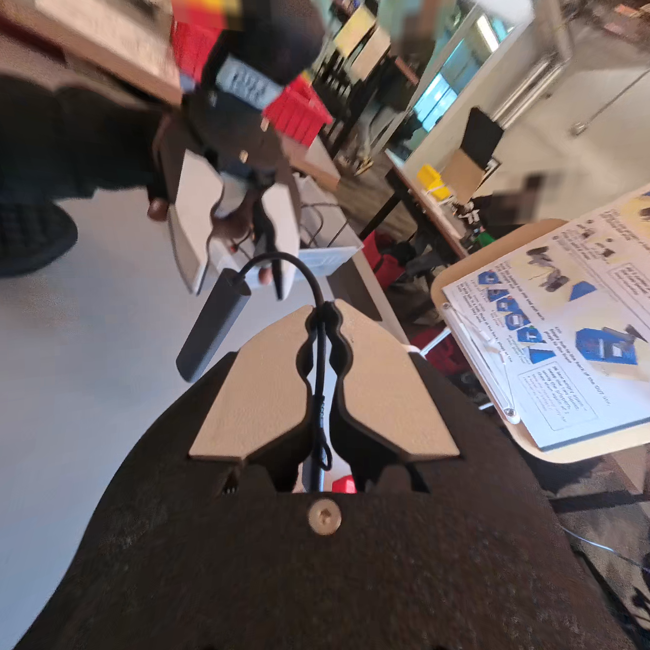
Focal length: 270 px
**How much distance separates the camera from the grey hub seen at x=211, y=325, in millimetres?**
208

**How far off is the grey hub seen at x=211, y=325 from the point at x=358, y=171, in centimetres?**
435.0

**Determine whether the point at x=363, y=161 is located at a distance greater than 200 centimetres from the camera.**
yes

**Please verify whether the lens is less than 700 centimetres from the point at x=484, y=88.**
yes

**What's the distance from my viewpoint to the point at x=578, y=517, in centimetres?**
210.4

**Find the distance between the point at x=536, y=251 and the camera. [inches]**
17.6

